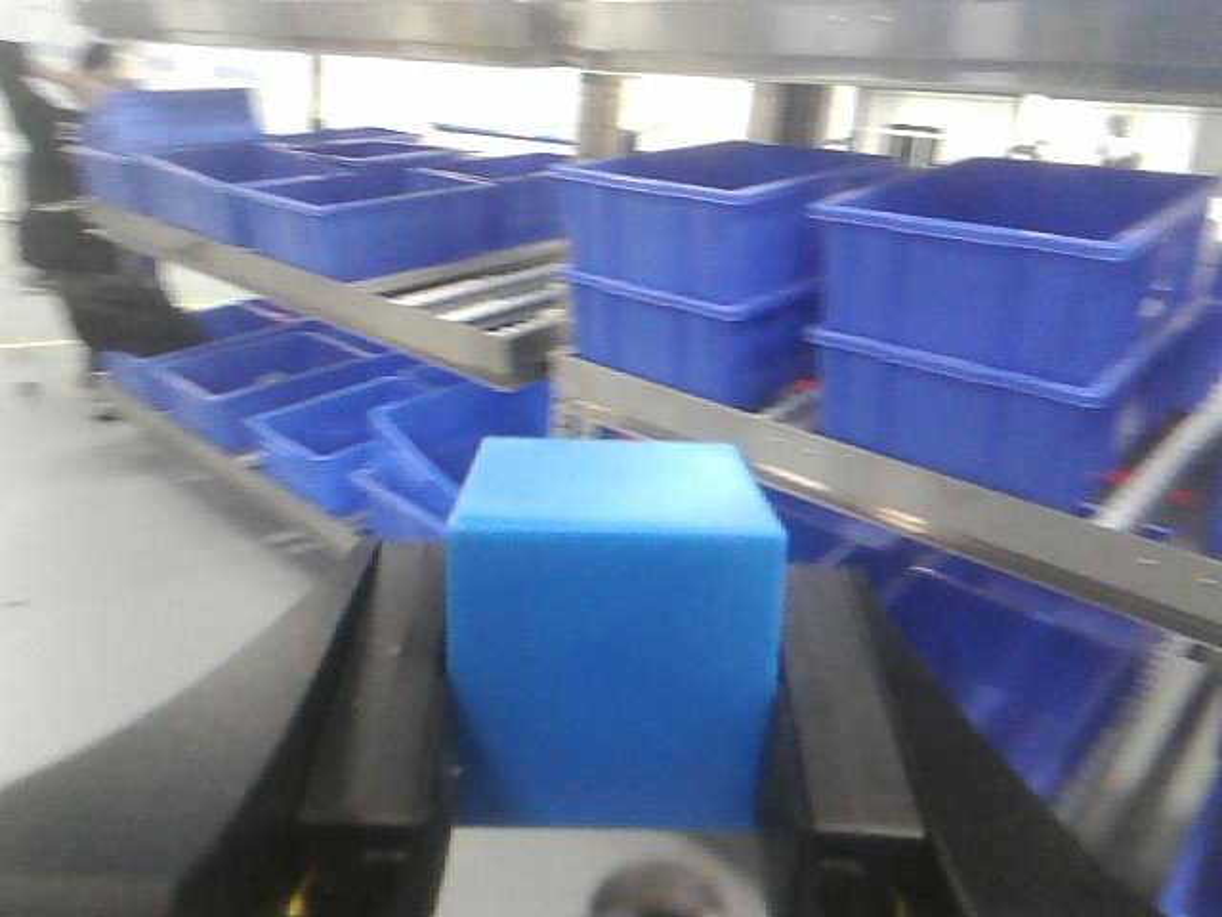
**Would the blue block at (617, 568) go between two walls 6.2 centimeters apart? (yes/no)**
yes

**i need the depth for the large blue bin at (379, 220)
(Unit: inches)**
78.7 inches

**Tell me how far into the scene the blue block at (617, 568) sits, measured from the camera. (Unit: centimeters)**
9.6 centimeters

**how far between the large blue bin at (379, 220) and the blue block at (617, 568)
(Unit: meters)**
2.005 meters

